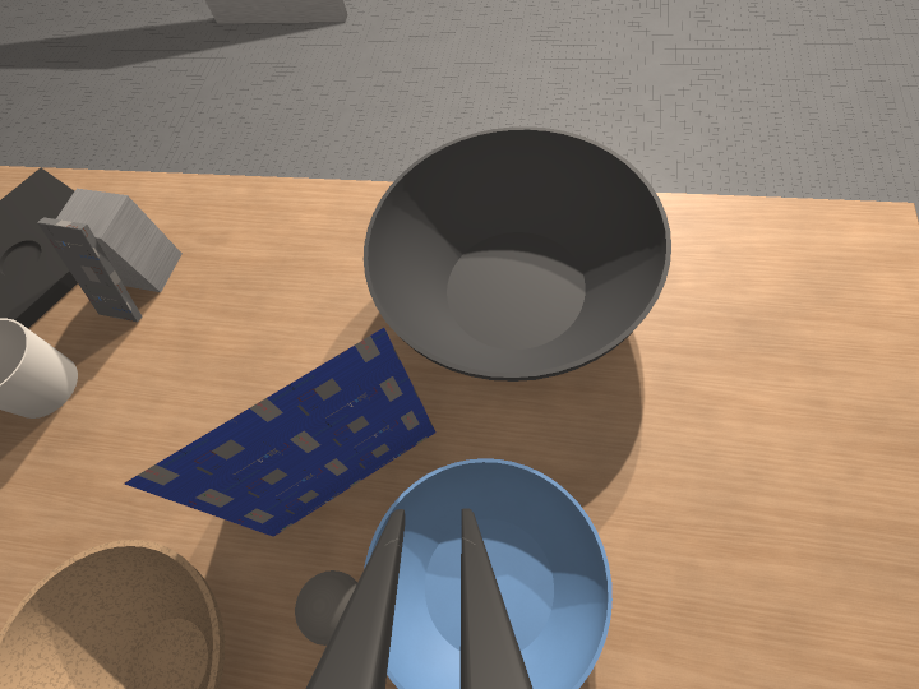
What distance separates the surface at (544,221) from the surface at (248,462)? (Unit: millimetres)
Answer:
~306 mm
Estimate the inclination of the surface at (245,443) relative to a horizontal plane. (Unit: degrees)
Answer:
~90°
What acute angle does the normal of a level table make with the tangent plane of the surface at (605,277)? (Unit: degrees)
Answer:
~47°
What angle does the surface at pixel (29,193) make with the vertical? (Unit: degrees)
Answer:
~90°
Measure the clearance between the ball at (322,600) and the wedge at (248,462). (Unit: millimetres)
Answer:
~46 mm
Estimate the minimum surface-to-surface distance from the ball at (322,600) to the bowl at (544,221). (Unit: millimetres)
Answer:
~146 mm
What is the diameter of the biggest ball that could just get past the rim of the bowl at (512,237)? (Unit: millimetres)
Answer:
~210 mm
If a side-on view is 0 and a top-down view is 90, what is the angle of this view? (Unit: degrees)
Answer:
~63°
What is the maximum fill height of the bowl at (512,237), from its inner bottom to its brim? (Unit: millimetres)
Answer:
~67 mm
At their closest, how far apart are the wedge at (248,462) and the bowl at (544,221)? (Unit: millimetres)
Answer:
~13 mm
